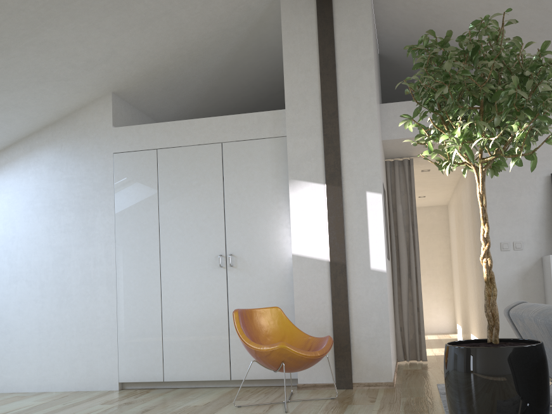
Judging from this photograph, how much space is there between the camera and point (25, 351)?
17.9ft

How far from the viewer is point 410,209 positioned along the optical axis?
6287 millimetres

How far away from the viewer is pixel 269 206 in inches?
202

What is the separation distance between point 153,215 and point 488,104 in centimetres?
368

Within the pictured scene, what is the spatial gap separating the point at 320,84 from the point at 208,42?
1242mm

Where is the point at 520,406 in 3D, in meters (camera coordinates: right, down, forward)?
(0.98, 0.80, 2.15)

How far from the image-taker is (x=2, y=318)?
557 cm

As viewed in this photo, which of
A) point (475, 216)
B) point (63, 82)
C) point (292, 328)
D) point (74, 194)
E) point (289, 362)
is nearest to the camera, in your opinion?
point (289, 362)

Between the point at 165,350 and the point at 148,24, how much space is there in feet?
9.37

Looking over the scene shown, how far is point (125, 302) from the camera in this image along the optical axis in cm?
532

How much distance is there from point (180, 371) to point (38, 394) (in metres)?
1.36

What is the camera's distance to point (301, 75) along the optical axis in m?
5.07

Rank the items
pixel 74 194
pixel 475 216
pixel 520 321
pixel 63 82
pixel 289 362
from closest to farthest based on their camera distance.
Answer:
pixel 520 321
pixel 289 362
pixel 63 82
pixel 74 194
pixel 475 216

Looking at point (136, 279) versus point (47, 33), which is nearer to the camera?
point (47, 33)

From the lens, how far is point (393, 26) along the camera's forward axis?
228 inches

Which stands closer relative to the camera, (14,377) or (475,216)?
(14,377)

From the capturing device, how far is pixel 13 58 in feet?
15.2

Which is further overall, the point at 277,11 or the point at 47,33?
the point at 277,11

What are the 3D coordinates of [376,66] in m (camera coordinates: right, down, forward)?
(0.94, -1.31, 5.35)

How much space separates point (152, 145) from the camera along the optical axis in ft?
18.0

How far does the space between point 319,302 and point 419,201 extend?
5288mm

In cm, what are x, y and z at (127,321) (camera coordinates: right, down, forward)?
(-139, 108, 528)

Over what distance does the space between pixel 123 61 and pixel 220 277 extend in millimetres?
2127
